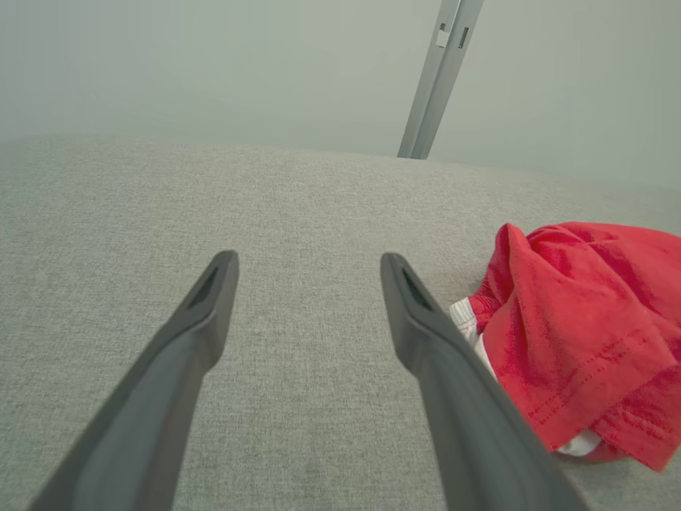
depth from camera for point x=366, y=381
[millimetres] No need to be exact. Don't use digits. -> two hundred two millimetres
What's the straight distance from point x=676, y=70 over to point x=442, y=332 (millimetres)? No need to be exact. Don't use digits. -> one thousand fourteen millimetres
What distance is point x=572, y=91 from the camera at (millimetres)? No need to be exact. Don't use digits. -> seven hundred fifty-four millimetres
